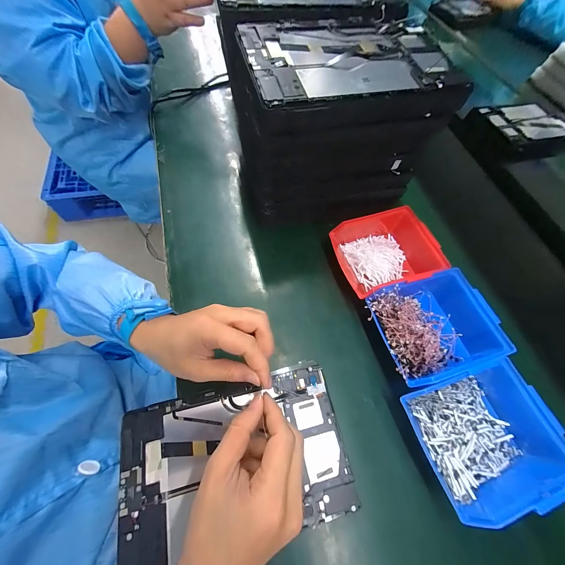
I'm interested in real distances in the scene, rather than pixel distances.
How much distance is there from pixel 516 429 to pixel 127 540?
1.441 feet

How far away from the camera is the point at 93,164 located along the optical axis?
661mm

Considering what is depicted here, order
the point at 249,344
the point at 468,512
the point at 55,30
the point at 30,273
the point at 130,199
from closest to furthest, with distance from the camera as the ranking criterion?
the point at 249,344 < the point at 468,512 < the point at 30,273 < the point at 55,30 < the point at 130,199

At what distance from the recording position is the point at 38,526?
0.663 ft

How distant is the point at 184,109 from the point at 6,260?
1.592 ft

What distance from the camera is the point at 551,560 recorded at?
10.43 inches

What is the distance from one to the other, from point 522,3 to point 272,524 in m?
1.481

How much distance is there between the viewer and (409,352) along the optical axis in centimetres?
30.7

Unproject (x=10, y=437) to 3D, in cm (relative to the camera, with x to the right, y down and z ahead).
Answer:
(-22.9, 13.0, 20.6)

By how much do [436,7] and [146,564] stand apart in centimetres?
151.4

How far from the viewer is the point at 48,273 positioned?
286 mm

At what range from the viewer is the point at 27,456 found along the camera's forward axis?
8.14 inches

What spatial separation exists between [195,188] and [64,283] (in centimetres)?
27.9

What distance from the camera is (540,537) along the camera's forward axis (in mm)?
272

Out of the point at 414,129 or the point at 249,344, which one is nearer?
the point at 249,344

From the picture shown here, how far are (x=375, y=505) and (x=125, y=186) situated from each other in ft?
2.907

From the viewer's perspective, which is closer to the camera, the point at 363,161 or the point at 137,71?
the point at 363,161

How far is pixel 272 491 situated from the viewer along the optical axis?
0.165m

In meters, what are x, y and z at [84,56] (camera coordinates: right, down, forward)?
(-0.350, -0.400, 0.434)

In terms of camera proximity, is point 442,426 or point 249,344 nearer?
point 249,344

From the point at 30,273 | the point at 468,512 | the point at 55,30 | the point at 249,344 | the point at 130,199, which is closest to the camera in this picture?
the point at 249,344

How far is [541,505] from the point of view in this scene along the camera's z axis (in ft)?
0.736

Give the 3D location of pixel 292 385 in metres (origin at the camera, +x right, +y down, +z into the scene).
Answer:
(0.012, 0.129, 0.307)
